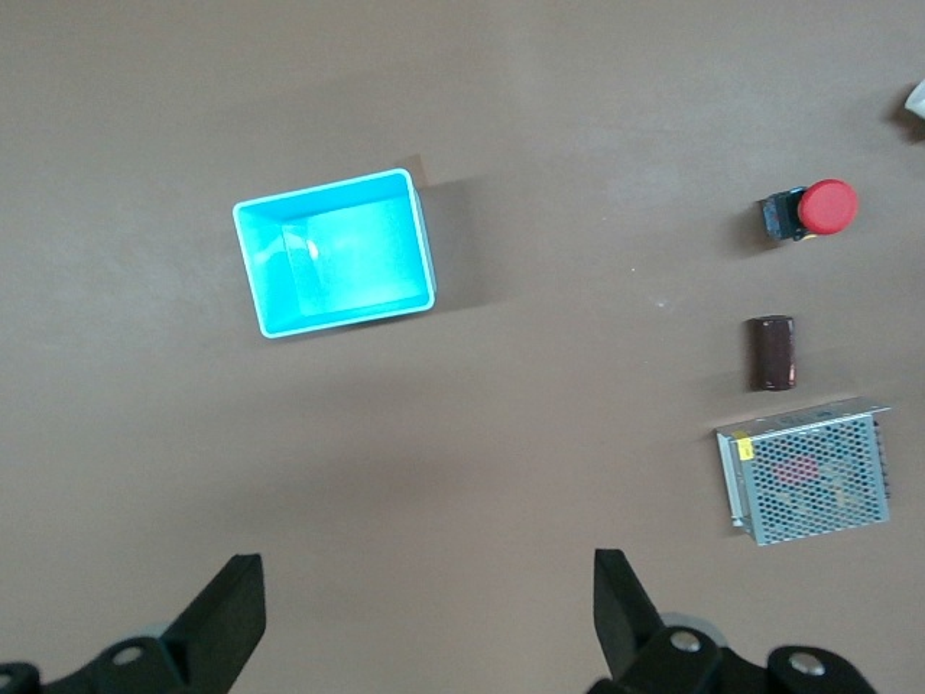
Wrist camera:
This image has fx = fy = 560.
Ignoring sideways offset, the red button is ahead of the fingertips along the approach axis by 24.9 centimetres.
I need to move sideways to line up with the red button, and the move is 26.9 centimetres right.
Measured in the wrist cam image, the red button's vertical distance from the end effector's aim line is 14.4 centimetres up.
